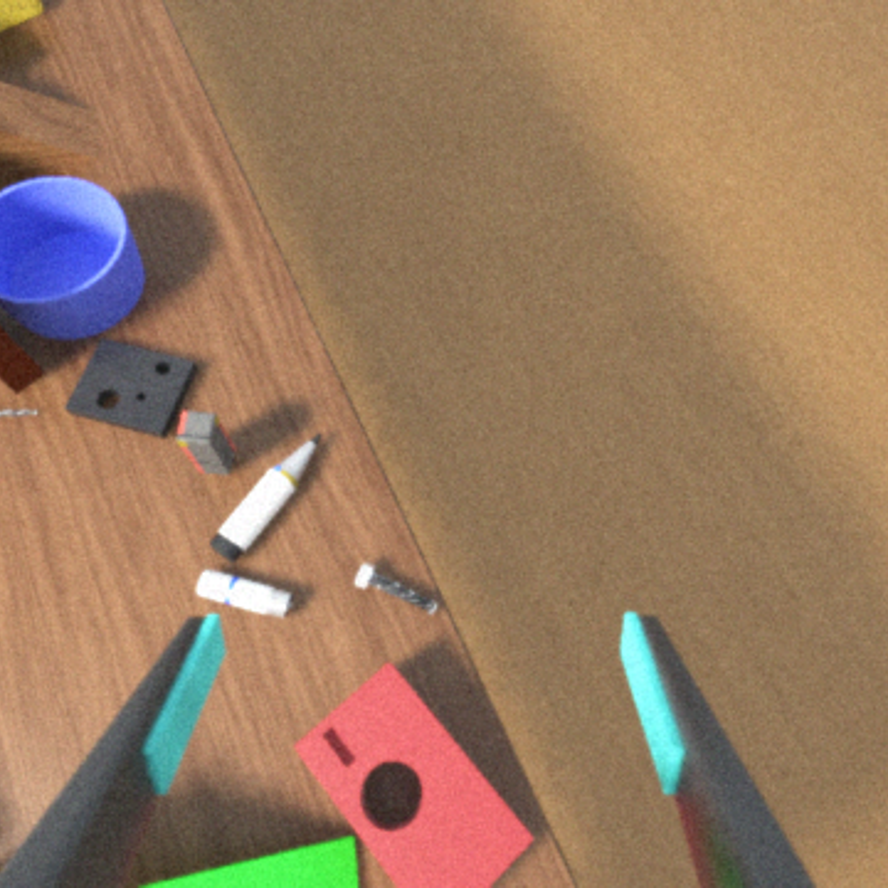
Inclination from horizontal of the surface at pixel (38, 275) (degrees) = 0
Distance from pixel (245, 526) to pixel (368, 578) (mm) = 75
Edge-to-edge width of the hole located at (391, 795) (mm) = 30
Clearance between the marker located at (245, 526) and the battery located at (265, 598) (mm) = 7
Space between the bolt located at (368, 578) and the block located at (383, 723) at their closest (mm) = 33
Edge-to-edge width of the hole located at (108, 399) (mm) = 14
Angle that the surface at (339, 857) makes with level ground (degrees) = 31
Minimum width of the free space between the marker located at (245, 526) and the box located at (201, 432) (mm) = 22
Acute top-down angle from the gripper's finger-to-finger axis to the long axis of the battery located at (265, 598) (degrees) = 15
